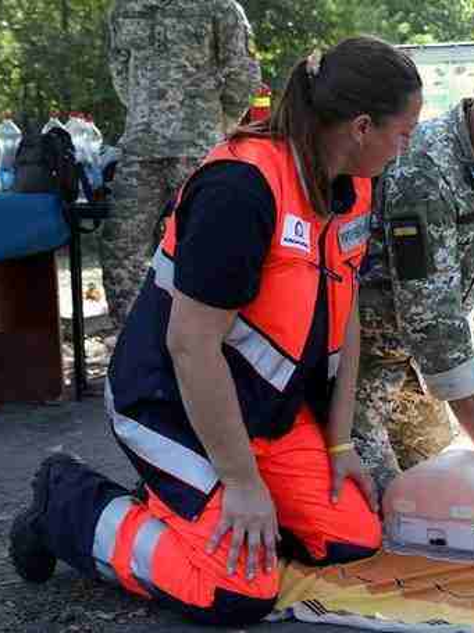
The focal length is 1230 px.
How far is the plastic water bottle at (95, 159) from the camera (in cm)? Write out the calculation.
Edge pixels: (90, 118), (96, 188)
Physical span ≈ 31.7 cm
Span in the image = sqrt((96 - 90)^2 + (188 - 118)^2) = 70 px
Distance from the camera = focal length * physical span / span in the image = 1230 * 31.7 / 70 = 557.0 cm
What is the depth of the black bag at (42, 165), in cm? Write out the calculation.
Edge pixels: (60, 127), (60, 200)
Physical span ≈ 28.8 cm
Span in the image = 200 - 127 = 73 px
Distance from the camera = focal length * physical span / span in the image = 1230 * 28.8 / 73 = 485.3 cm
